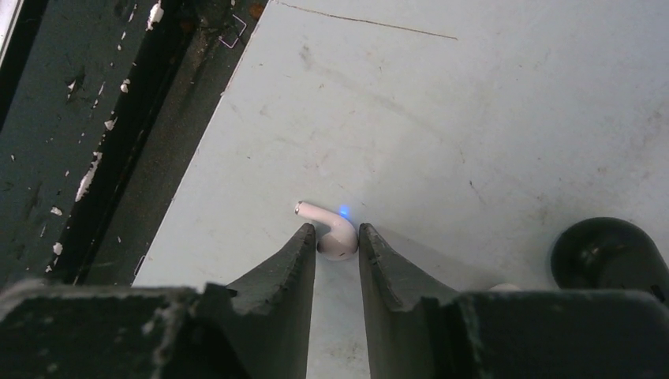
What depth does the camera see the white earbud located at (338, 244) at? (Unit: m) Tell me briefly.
Somewhere near 0.148 m.
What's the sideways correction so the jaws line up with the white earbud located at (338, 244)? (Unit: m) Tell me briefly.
About 0.001 m to the right, I think.
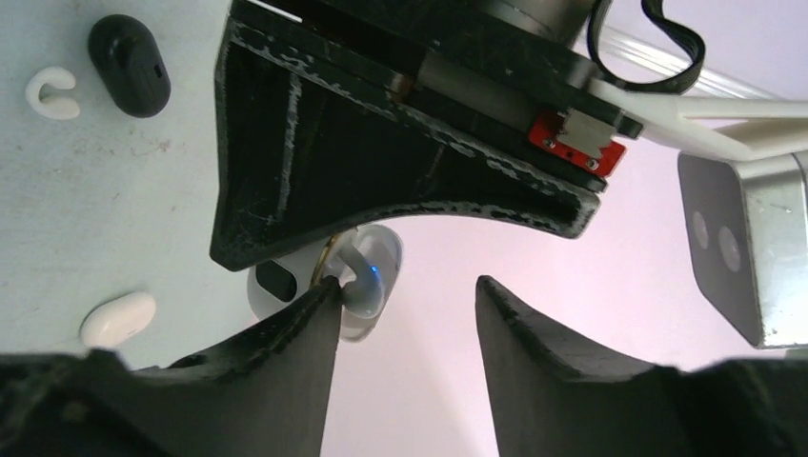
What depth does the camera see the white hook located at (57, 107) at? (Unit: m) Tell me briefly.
Somewhere near 0.222 m.
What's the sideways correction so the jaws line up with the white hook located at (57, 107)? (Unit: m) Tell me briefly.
About 0.190 m to the left, I think.
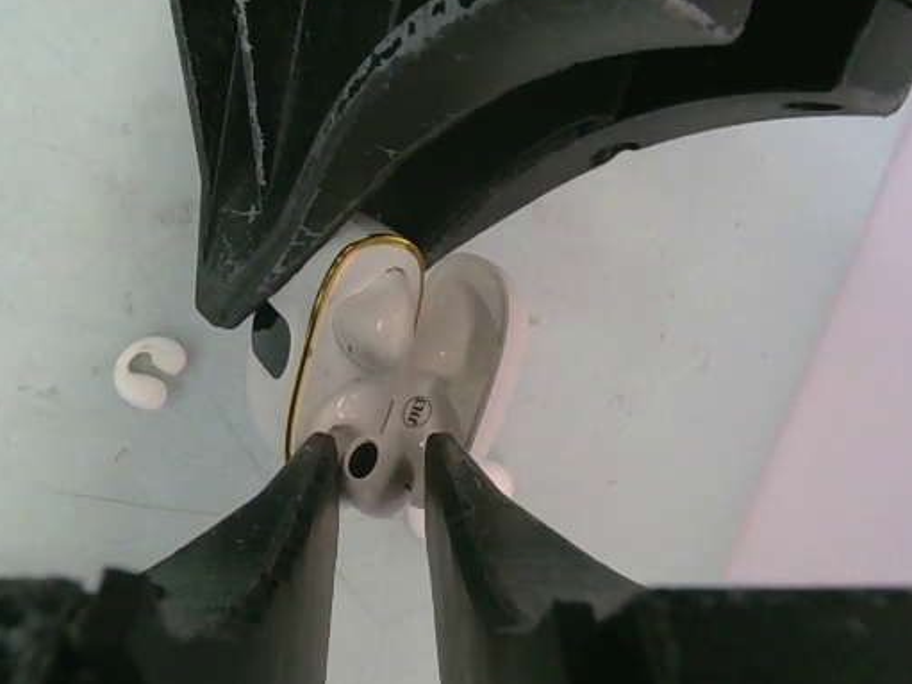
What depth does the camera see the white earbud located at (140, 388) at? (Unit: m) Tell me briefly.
Somewhere near 0.278 m.
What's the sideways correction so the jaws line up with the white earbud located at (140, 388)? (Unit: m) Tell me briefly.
About 0.087 m to the left, I think.
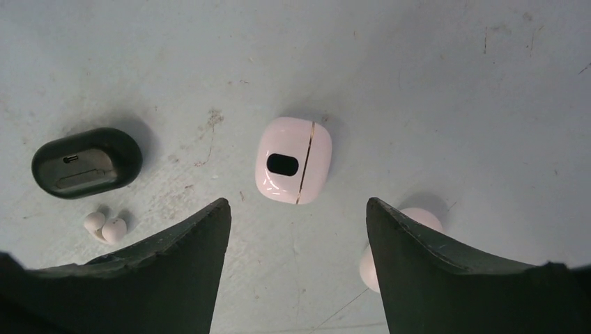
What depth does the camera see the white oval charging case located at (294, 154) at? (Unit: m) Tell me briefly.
Somewhere near 0.176 m.
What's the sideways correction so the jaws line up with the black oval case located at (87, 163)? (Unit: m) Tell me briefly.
About 0.126 m to the left, I think.
